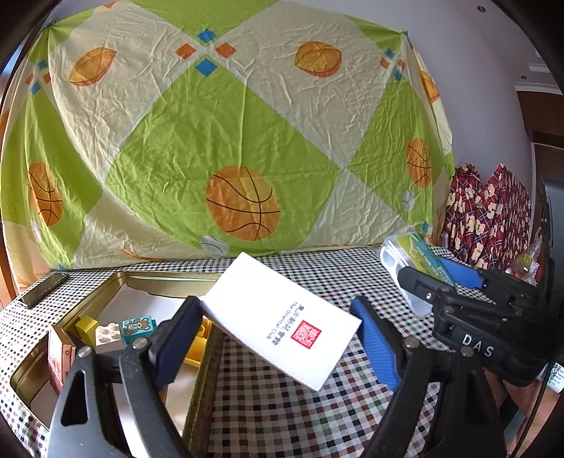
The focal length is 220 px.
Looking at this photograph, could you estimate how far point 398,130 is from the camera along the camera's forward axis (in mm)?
487

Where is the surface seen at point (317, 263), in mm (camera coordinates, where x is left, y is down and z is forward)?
(-92, 50, 470)

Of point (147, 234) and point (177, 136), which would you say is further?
point (147, 234)

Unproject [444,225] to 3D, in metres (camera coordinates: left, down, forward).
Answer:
(-0.659, -0.060, 0.652)

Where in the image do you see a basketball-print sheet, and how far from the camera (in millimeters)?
[229,141], 386 millimeters

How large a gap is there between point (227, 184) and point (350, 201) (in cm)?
29.3

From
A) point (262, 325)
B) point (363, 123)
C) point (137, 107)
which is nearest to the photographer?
point (262, 325)

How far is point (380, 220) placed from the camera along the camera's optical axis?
0.54m

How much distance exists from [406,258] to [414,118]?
0.62 metres

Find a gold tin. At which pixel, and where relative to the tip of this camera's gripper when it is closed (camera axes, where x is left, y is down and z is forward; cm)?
(106, 285), offset (25.8, 3.4, 11.8)

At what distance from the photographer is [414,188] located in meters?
0.55

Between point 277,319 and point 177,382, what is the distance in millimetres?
151

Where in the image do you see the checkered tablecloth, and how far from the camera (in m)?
[282, 405], 0.150 m

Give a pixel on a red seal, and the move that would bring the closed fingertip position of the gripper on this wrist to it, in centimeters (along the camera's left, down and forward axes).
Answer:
[306, 334], offset (-1.4, 0.7, -4.1)

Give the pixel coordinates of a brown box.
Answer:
(60, 356)

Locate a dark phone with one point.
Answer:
(44,287)

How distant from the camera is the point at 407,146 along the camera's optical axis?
0.51 m

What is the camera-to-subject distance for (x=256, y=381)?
0.584 ft

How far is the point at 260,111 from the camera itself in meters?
0.39

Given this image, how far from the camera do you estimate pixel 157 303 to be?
286 millimetres

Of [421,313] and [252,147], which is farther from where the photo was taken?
[252,147]

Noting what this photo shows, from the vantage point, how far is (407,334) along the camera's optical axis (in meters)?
0.23

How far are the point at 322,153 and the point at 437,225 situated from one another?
1.880 ft
